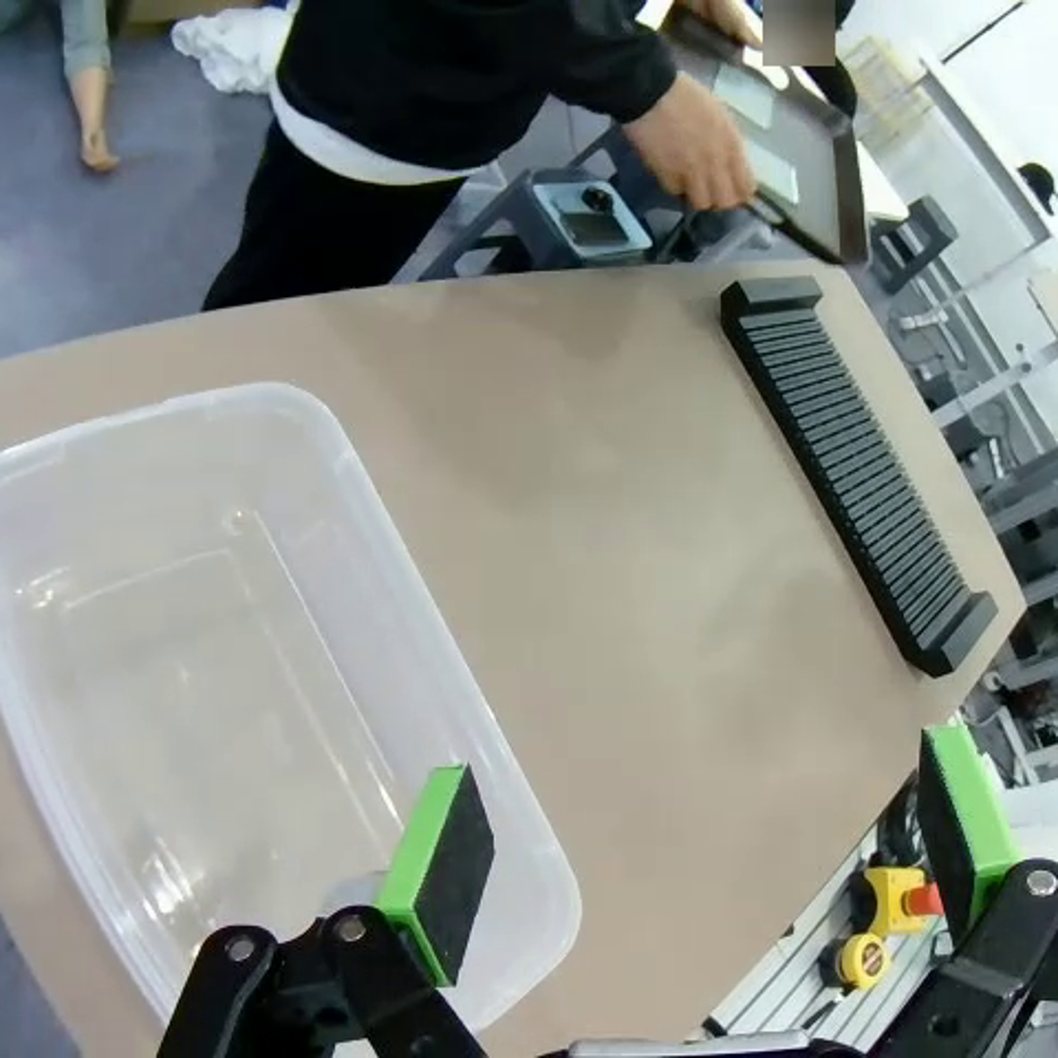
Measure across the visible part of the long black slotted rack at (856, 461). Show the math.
Actual size ≈ 48.1 cm
Edge pixels: (756, 280), (964, 659)
Size in the image = sqrt((964 - 756)^2 + (659 - 280)^2) = 432 px
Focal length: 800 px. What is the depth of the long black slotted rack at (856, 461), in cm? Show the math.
Distance = focal length * actual size / size in the image = 800 * 48.1 / 432 = 89.1 cm
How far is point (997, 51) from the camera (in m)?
3.227
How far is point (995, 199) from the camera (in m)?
3.433
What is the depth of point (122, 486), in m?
0.378
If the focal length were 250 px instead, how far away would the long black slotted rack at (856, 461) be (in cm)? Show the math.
Distance = focal length * actual size / size in the image = 250 * 48.1 / 432 = 27.8 cm
